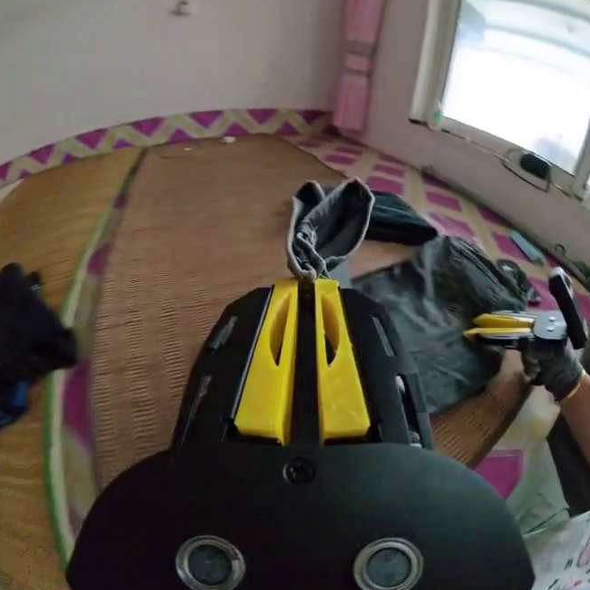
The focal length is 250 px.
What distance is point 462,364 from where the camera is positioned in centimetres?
42.7

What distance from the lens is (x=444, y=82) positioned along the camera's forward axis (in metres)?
1.139

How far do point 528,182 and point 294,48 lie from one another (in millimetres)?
1952

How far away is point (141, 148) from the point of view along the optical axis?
4.675ft

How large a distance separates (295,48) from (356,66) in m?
0.519

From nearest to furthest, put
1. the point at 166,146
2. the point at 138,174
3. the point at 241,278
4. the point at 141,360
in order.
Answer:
1. the point at 141,360
2. the point at 241,278
3. the point at 138,174
4. the point at 166,146

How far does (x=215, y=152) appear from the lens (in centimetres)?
135.5

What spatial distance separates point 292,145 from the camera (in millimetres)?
1558

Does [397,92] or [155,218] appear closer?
[155,218]

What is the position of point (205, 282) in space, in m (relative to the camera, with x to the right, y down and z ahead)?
(-0.206, -0.027, 0.564)

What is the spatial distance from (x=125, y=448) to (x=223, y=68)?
2223 mm

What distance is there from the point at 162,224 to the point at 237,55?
1.678 m

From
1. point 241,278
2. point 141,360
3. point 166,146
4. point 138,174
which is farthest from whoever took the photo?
point 166,146

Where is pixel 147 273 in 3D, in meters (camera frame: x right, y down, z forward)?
(-0.364, -0.048, 0.569)

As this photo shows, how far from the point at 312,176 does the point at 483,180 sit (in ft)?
3.331

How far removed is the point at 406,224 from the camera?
0.711 metres

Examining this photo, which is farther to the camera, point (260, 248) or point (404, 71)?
point (404, 71)

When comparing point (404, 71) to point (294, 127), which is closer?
point (404, 71)

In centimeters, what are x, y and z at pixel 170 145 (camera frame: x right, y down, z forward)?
(-91.2, -104.8, 149.9)

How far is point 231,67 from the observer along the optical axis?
4.616 feet

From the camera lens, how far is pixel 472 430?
35.0cm

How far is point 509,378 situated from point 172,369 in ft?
2.207

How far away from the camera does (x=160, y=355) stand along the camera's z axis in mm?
425
